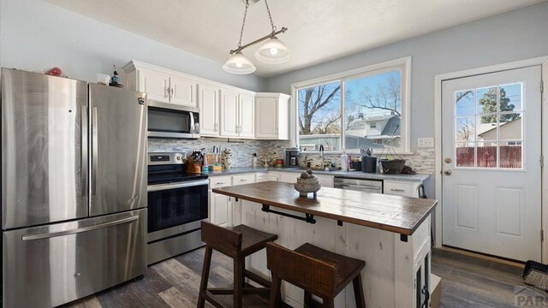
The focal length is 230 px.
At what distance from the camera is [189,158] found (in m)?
3.29

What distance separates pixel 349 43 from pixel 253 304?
324 centimetres

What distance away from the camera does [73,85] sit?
5.97 ft

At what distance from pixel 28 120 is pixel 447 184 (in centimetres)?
406

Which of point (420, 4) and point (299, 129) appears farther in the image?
point (299, 129)

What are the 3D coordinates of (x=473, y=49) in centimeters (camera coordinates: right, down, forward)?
(227, -119, 266)

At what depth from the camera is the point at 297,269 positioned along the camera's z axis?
108 centimetres

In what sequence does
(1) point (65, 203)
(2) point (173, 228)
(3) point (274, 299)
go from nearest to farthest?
(3) point (274, 299), (1) point (65, 203), (2) point (173, 228)

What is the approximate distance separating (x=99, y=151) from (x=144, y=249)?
39.5 inches

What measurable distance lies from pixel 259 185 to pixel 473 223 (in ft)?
8.24

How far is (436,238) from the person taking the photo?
2873 millimetres

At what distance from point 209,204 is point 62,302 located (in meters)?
1.53

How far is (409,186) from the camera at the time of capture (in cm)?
254

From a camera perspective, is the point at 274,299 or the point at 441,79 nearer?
the point at 274,299

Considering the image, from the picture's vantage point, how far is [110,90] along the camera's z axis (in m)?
2.01

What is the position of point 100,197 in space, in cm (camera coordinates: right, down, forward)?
(-145, 36, 196)

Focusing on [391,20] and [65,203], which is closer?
[65,203]

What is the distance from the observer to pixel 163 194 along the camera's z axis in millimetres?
2494

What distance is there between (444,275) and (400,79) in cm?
238

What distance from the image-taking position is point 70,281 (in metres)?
1.82

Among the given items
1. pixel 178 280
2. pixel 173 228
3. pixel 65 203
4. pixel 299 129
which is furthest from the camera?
pixel 299 129

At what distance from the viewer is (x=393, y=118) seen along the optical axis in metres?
3.29

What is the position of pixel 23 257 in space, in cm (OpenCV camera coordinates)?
(-177, 74, 165)
